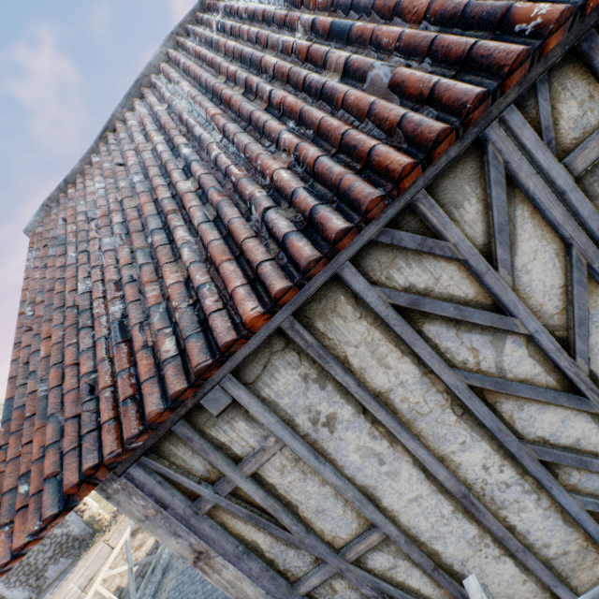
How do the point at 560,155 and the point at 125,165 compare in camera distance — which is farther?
the point at 125,165

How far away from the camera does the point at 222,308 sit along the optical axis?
5.18ft

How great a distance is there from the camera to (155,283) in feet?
6.69

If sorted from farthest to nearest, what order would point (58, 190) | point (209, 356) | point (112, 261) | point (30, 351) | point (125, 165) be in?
point (58, 190) > point (125, 165) > point (30, 351) > point (112, 261) > point (209, 356)

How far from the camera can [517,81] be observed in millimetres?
1274

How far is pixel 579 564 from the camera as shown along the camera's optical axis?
185 cm

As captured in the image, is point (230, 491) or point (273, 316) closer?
point (273, 316)

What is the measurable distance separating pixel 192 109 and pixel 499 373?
3252 millimetres

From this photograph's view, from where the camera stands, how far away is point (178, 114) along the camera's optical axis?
288cm

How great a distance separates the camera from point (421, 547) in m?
1.87

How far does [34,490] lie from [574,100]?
358 centimetres

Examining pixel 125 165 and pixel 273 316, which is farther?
pixel 125 165

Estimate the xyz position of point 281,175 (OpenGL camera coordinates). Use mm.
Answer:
(-100, 679, -1641)

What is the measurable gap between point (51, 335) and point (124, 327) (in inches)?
47.5

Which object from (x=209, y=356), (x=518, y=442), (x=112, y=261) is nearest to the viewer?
(x=209, y=356)

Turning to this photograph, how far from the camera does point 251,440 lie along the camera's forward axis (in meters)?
1.76

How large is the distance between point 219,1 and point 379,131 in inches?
148

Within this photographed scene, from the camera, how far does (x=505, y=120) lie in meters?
1.32

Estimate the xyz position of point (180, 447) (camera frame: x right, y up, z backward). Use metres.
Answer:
(-0.71, -0.89, -1.79)

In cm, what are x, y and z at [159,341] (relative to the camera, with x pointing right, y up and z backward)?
(-80, -24, -171)

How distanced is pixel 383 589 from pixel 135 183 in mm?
3697

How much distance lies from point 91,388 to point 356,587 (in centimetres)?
218

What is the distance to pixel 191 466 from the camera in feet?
5.95
